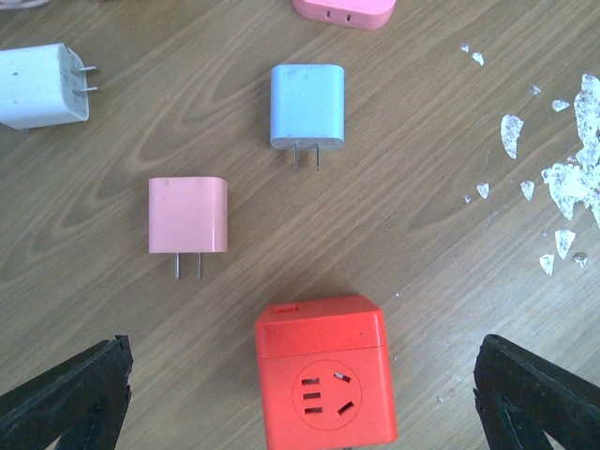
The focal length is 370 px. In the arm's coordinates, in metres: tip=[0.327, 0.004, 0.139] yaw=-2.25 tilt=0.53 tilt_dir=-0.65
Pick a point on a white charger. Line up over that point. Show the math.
White charger: pixel (44, 89)
Spot straight below the gripper: (304, 319)
Error right in the picture ≈ -0.145 m
Error up in the picture ≈ 0.124 m
Picture right, in the arm's axes = (cos(yaw), sin(yaw)) = (cos(-2.25), sin(-2.25)) = (-0.628, -0.778)
Picture up, in the arm's axes = (-sin(yaw), cos(yaw)) = (0.778, -0.628)
Move = error right × picture right + error up × picture up = -0.145 × (-0.628, -0.778) + 0.124 × (0.778, -0.628) = (0.188, 0.035) m
Goal = tip + move = (0.327, 0.004) + (0.188, 0.035) = (0.515, 0.039) m
Distance to move = √(0.188² + 0.035²) = 0.191 m
Lined up already (within 0.02 m)? 0.191 ≥ 0.02, so no
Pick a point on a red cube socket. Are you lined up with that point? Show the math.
Red cube socket: pixel (322, 349)
Spot straight below the gripper: (304, 319)
Error right in the picture ≈ 0.008 m
Error up in the picture ≈ -0.013 m
Picture right, in the arm's axes = (cos(yaw), sin(yaw)) = (cos(-2.25), sin(-2.25)) = (-0.628, -0.778)
Picture up, in the arm's axes = (-sin(yaw), cos(yaw)) = (0.778, -0.628)
Move = error right × picture right + error up × picture up = 0.008 × (-0.628, -0.778) + (-0.013) × (0.778, -0.628) = (-0.015, 0.002) m
Goal = tip + move = (0.327, 0.004) + (-0.015, 0.002) = (0.312, 0.006) m
Distance to move = √((-0.015)² + 0.002²) = 0.015 m
Lined up (within 0.02 m)? 0.015 < 0.02, so yes
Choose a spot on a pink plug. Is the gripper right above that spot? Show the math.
Pink plug: pixel (188, 206)
Spot straight below the gripper: (304, 319)
Error right in the picture ≈ -0.062 m
Error up in the picture ≈ 0.056 m
Picture right, in the arm's axes = (cos(yaw), sin(yaw)) = (cos(-2.25), sin(-2.25)) = (-0.628, -0.778)
Picture up, in the arm's axes = (-sin(yaw), cos(yaw)) = (0.778, -0.628)
Move = error right × picture right + error up × picture up = -0.062 × (-0.628, -0.778) + 0.056 × (0.778, -0.628) = (0.083, 0.013) m
Goal = tip + move = (0.327, 0.004) + (0.083, 0.013) = (0.410, 0.017) m
Distance to move = √(0.083² + 0.013²) = 0.084 m
Lined up (within 0.02 m)? 0.084 ≥ 0.02, so no
